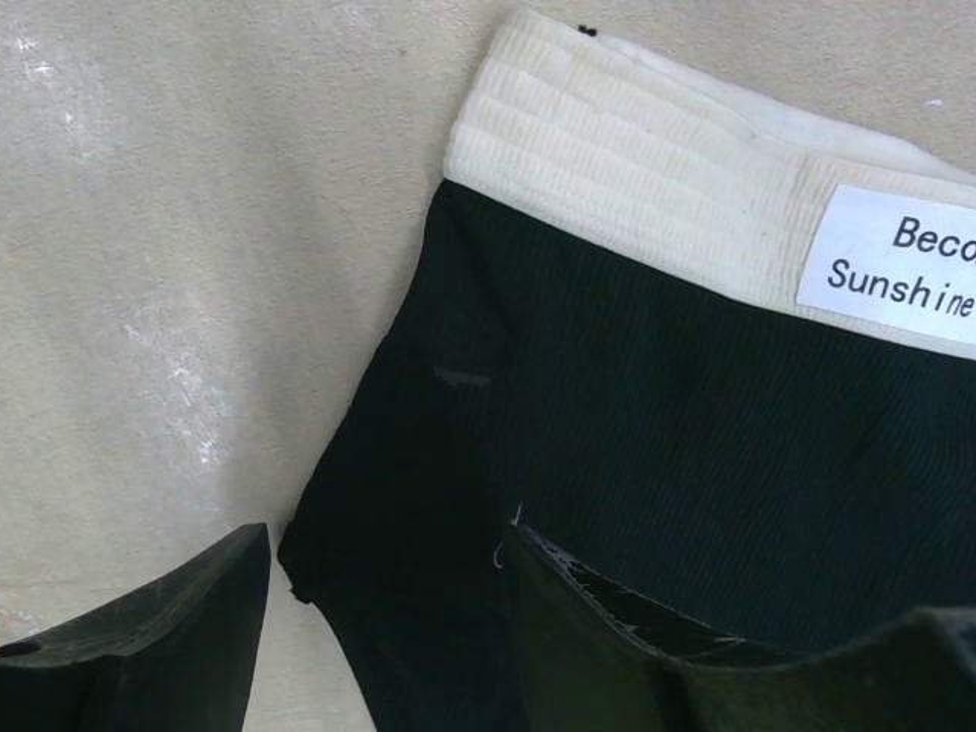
- hand lateral shift for the waistband label: right: 4.7 inches
- tool tip to the black ribbed fabric seen at (766, 461) along axis: 0.8 inches
- the black ribbed fabric seen at (766, 461) lateral offset from jaws: right: 3.7 inches
- camera depth of the waistband label: 5.7 inches
